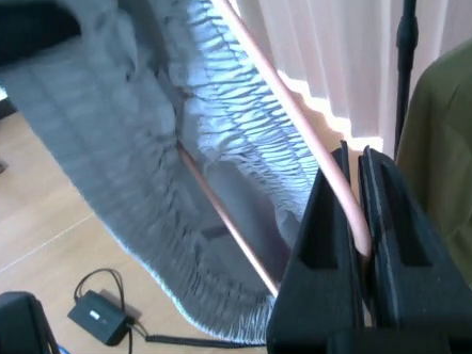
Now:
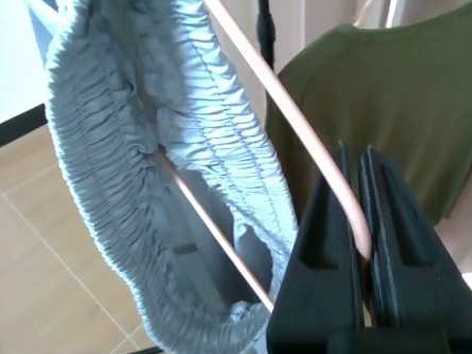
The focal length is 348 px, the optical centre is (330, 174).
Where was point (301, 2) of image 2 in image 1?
[437, 2]
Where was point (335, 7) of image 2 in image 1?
out of view
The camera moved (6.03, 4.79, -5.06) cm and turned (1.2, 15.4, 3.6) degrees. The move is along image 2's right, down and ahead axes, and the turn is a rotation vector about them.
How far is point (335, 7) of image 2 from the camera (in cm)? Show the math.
Match in image 1: out of view, so can't triangulate
Depth ~ 67.5 cm
